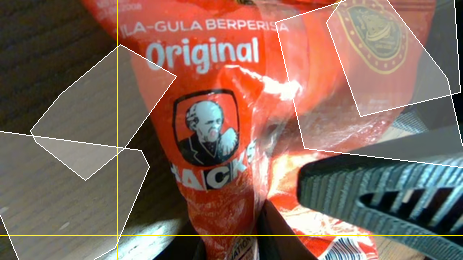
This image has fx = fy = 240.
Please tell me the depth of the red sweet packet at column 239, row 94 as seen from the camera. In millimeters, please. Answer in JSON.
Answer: {"estimate_mm": 61}
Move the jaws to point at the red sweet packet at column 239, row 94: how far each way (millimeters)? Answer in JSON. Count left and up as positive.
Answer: {"left_mm": -3, "up_mm": 54}
